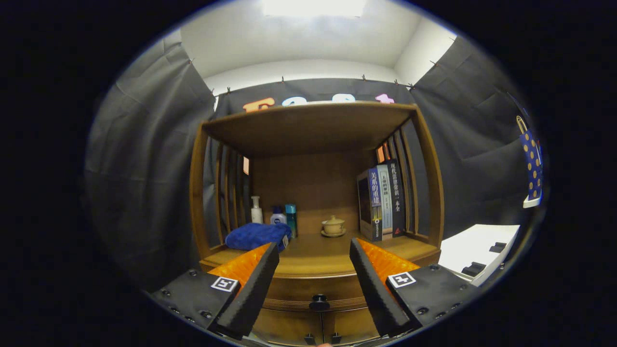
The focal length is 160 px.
distance camera the cabinet at <315, 193>
Answer:
approx. 66.6 cm
how far apart the cabinet at <315, 193> and the point at <189, 154>
Answer:
approx. 96.3 cm
Give me the range from the camera to the point at <311, 294>.
Answer:
approx. 25.6 cm
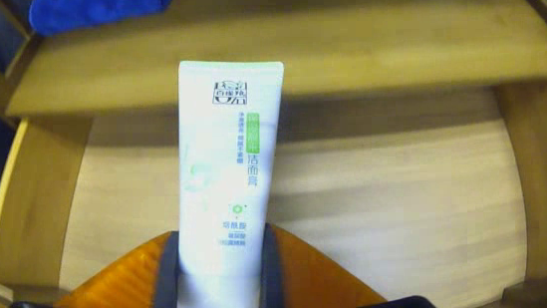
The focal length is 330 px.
distance camera the point at <9, 53>
Answer:
approx. 26.5 cm
how far apart the white tube at <225, 183> and the point at <438, 62>
Answer:
approx. 20.2 cm
Give me the range from the camera to the pulled-out wooden drawer at <372, 212>.
Answer:
approx. 29.5 cm
